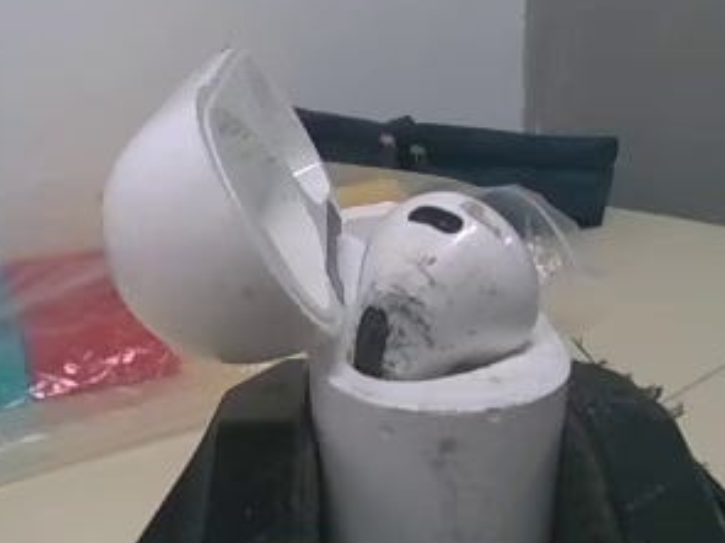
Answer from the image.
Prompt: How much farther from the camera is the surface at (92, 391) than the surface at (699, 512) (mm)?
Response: 345 mm

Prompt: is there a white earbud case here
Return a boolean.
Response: true

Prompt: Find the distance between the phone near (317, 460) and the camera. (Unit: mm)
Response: no phone visible

